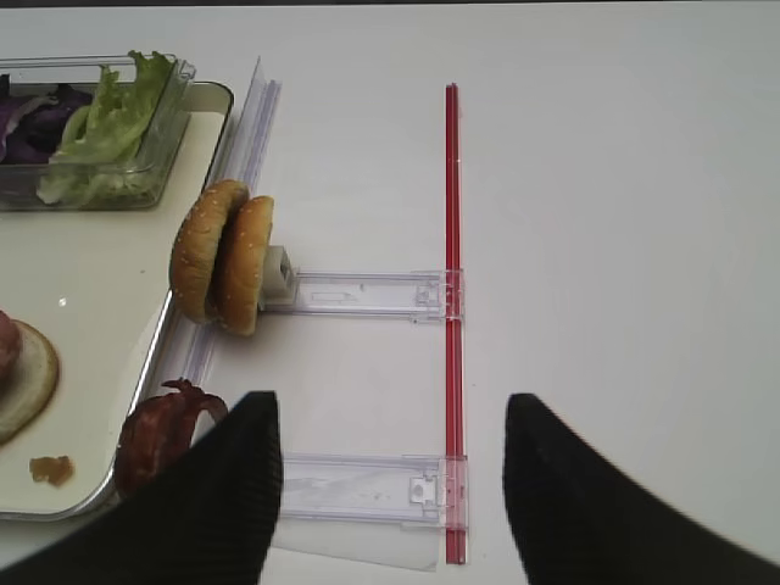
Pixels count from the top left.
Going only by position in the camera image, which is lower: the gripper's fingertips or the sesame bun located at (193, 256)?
the gripper's fingertips
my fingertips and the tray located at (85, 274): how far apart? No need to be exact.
approx. 378 mm
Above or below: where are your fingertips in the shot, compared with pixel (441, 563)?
above
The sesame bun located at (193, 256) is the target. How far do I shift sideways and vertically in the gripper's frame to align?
109 mm to the left, 38 mm down
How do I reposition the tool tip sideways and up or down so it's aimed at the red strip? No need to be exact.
34 mm to the right, 170 mm down
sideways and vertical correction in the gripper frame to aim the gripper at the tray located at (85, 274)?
217 mm to the left, 83 mm down
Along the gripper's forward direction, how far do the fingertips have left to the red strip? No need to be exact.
approx. 143 mm
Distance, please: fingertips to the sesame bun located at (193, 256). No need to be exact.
approx. 242 mm
